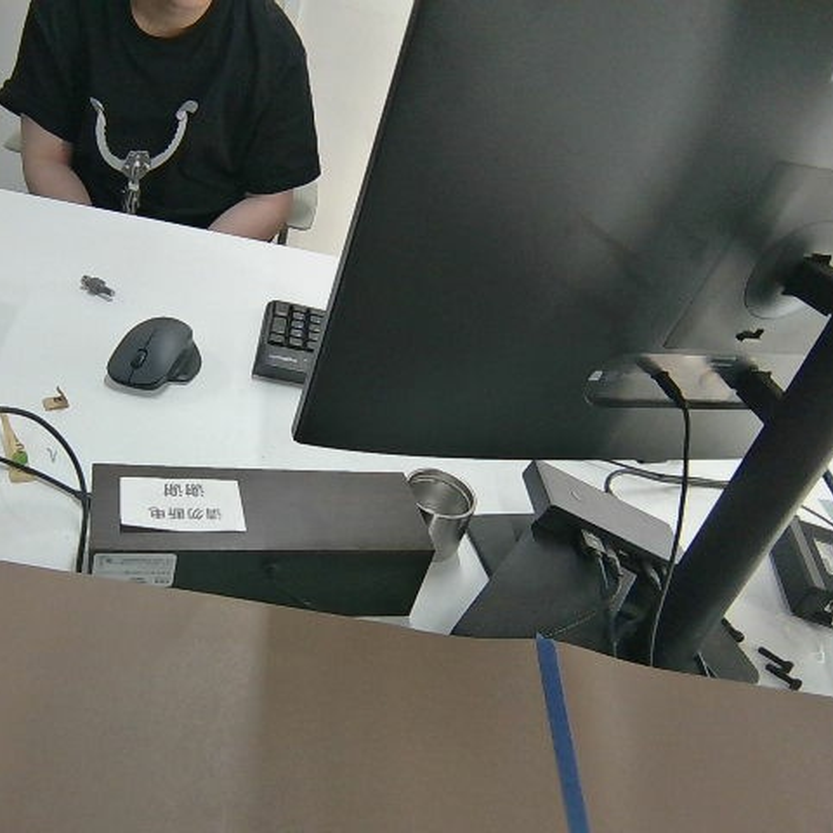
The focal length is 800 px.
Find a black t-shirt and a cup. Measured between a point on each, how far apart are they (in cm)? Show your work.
Black t-shirt: at (221, 87), depth ≈ 130.5 cm
Cup: at (445, 498), depth ≈ 63.7 cm
Difference across the image ≈ 64.8 cm
Depth difference = 130.5 − 63.7 = 66.8 cm
Straight-line distance = √(difference across the image² + depth difference²) = √(64.8² + 66.8²) = 93.1 cm
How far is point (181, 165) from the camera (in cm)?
137.2
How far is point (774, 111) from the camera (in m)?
0.39
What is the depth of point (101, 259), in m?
0.92
